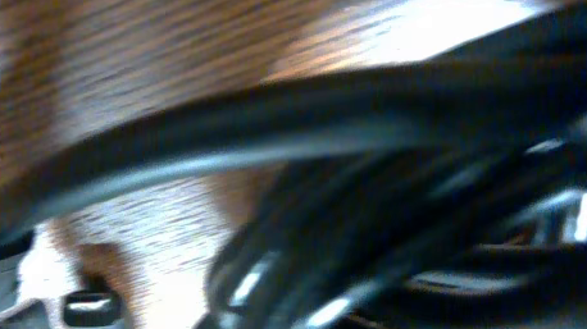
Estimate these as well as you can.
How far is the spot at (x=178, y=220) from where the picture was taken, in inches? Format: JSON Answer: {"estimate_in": 3.6}
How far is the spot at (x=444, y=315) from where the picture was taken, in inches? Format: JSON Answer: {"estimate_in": 3.0}
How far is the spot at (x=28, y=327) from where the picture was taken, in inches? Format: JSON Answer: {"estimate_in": 2.8}
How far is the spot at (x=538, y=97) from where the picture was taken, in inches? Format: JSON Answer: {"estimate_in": 2.1}
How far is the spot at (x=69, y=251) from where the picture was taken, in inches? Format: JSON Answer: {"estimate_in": 3.7}
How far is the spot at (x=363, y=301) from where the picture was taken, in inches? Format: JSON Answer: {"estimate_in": 3.0}
